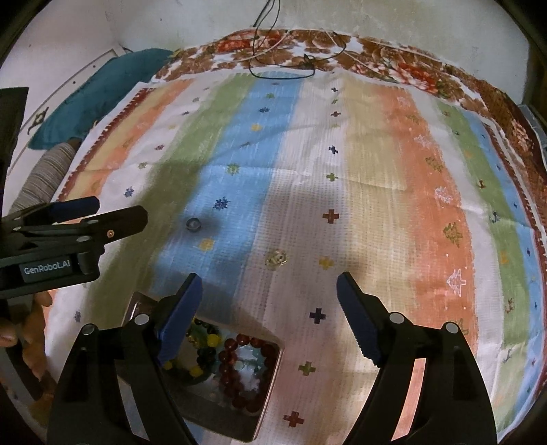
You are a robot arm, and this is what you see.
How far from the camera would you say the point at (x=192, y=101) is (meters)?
That's 0.428 m.
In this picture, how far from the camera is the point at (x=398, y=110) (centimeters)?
Approximately 35.6 cm.
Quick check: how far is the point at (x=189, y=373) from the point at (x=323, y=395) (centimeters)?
Best guess: 13.5 cm.
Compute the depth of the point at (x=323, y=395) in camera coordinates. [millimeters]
I'd say 146 mm.
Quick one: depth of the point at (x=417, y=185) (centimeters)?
Around 25.3 cm.
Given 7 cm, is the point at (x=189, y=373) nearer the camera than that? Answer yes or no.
No.
